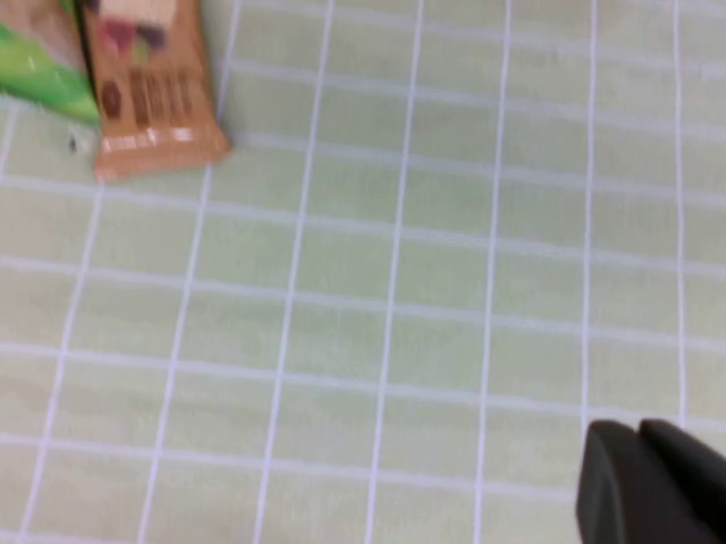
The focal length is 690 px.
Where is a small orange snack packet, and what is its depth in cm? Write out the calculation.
Position in the image: (150, 68)
Edge pixels: (96, 90), (209, 79)
Apparent size = √((209 - 96)² + (90 - 79)²) = 114 px
True size ≈ 5.2 cm
Depth = focal length × true size / apparent size = 690 × 5.2 / 114 = 31.5 cm
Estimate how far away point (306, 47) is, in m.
0.359
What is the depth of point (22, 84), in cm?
30.5
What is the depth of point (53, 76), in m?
0.309
